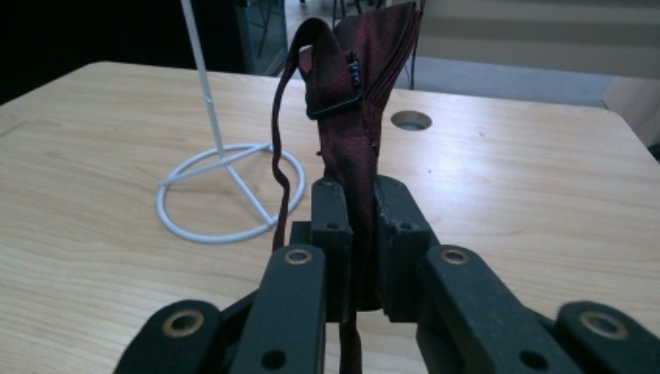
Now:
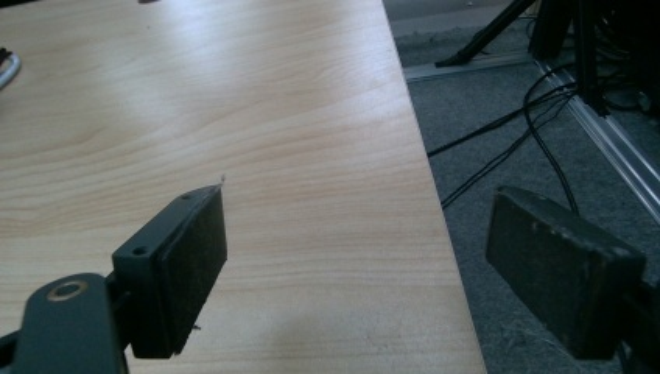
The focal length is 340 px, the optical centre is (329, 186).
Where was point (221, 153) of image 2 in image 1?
out of view
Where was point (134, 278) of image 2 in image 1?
on the gripper
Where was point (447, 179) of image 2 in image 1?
hidden
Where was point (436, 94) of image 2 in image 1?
hidden
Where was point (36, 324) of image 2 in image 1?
on the gripper
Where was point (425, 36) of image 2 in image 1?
hidden
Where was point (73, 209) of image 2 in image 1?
out of view
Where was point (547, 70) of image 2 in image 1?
out of view
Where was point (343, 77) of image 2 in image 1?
out of view
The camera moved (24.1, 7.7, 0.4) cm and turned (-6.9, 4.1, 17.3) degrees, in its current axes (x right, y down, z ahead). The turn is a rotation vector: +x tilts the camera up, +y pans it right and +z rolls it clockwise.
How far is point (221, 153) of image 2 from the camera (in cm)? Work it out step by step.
Match in image 1: out of view, so can't triangulate
Estimated depth ≈ 18.8 cm
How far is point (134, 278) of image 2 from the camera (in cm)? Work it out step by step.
Match in image 1: it moves with the camera, so can't triangulate
Estimated depth ≈ 6.5 cm
